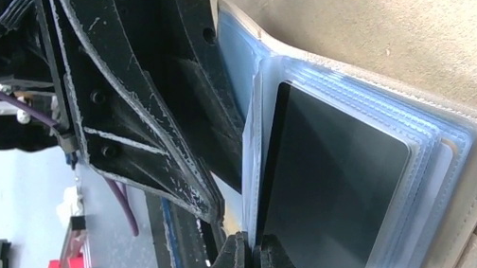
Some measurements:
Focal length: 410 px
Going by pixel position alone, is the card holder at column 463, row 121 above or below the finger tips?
above
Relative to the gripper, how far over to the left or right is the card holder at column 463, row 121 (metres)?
0.066 m right
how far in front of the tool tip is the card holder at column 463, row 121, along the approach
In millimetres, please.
16 mm
